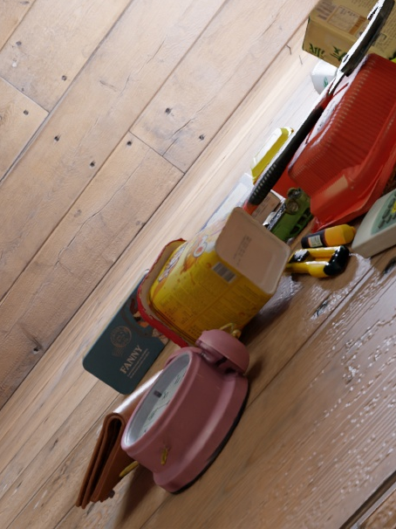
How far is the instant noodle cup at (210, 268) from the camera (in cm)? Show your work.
Edges: (261, 224), (174, 333)
Actual size ≈ 13.9 cm
Size in pixels = √((261 - 174)² + (333 - 224)²) = 139 px
Focal length ≈ 800 px
Distance = focal length × actual size / size in pixels = 800 × 13.9 / 139 = 80.0 cm
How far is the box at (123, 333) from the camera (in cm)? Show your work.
Edges: (140, 282), (82, 364)
Actual size ≈ 14.5 cm
Size in pixels = √((140 - 82)² + (364 - 282)²) = 100 px
Distance = focal length × actual size / size in pixels = 800 × 14.5 / 100 = 116.0 cm
